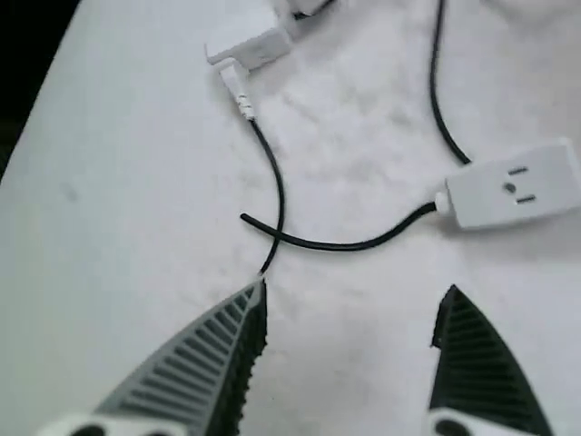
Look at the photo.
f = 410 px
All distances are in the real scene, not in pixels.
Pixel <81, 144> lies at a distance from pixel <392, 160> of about 9 inches.
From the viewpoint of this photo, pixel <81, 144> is 12 inches away.
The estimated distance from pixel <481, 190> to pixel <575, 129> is 2 inches.
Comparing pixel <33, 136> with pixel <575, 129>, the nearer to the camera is pixel <575, 129>.
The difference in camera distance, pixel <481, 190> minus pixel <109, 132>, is -5 inches.
